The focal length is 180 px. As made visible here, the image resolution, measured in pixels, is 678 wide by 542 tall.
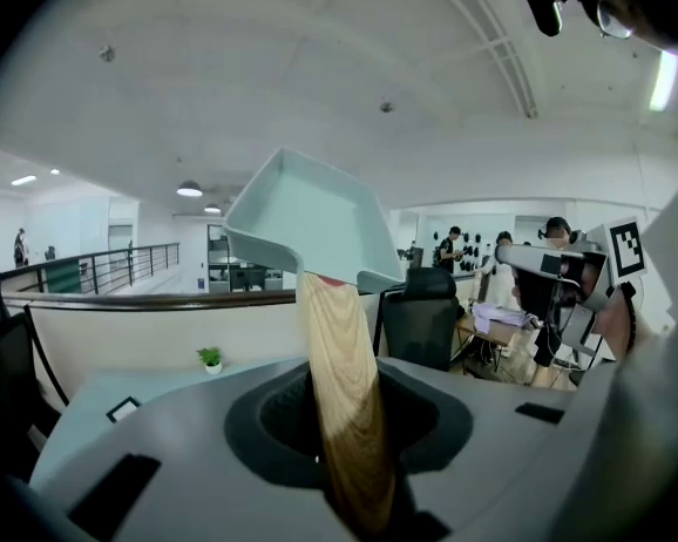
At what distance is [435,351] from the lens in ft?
2.887

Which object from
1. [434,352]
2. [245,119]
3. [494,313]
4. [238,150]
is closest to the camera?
[434,352]

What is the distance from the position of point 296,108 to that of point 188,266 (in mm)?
6529

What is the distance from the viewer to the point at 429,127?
2.558 meters

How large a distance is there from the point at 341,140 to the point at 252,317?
4.081 metres

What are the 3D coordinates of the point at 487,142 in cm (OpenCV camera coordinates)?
(233.0, -204.7, 190.9)

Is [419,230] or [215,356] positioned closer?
[215,356]

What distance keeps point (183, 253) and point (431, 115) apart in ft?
27.246

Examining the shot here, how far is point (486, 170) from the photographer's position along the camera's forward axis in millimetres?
2058

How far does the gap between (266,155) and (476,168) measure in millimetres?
4530

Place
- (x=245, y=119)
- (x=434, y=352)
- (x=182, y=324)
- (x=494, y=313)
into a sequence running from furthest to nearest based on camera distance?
(x=245, y=119)
(x=494, y=313)
(x=434, y=352)
(x=182, y=324)

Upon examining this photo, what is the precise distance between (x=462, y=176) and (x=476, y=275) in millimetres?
2009

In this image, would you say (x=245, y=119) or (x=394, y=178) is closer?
(x=245, y=119)

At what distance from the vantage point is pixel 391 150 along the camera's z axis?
3526 millimetres

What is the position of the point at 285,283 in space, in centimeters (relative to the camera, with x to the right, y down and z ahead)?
(-255.4, 59.0, 828.2)

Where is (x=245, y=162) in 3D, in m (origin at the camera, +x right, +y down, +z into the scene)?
(-2.498, -2.887, 3.996)

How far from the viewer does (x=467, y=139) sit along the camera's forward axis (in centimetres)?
216.0

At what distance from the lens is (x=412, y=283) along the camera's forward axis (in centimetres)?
84.1

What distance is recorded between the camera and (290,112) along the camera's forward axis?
2444mm

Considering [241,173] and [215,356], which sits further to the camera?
[241,173]

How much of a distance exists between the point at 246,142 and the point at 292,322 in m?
4.341

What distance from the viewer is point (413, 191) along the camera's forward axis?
3308 millimetres

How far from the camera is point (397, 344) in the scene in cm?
84.9
